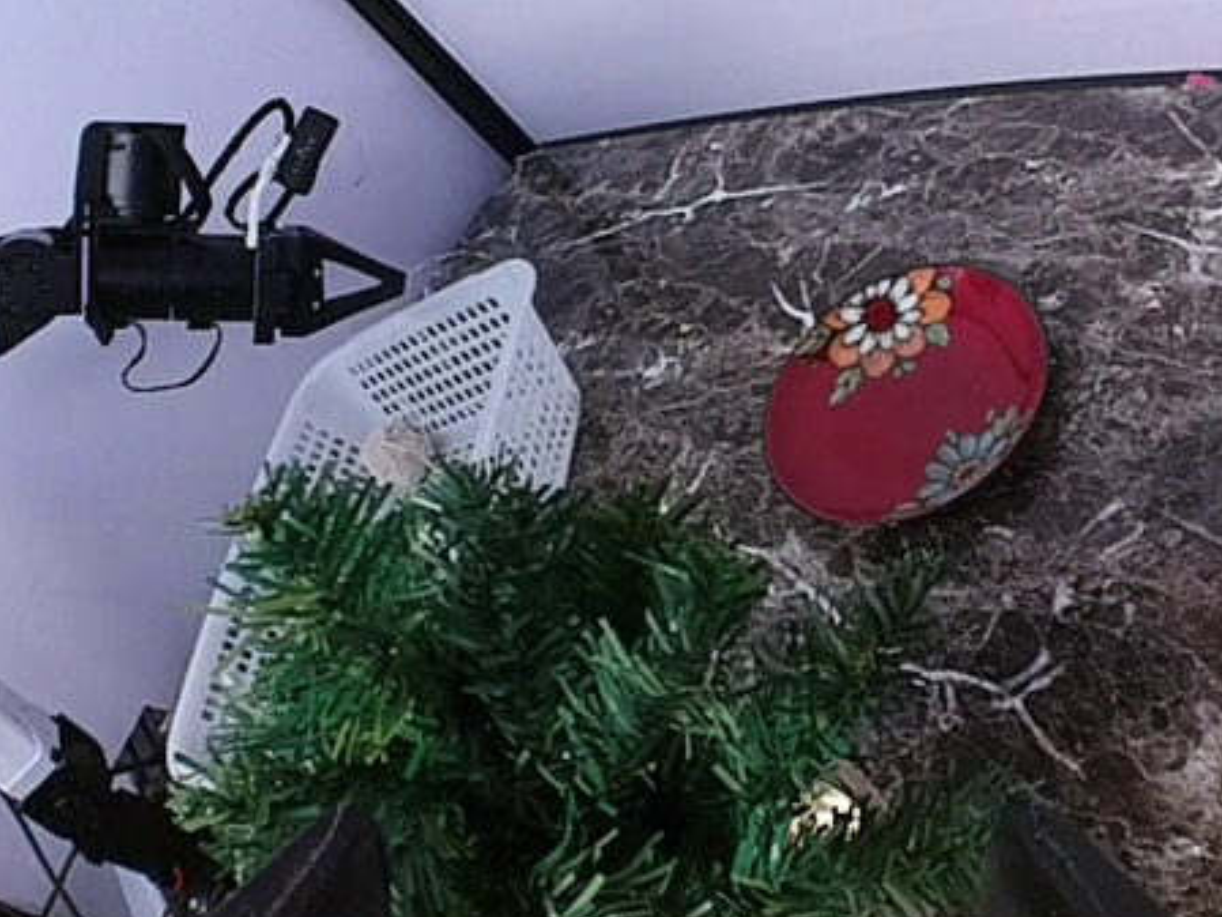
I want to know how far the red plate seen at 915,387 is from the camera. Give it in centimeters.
47
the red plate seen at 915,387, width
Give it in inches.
6
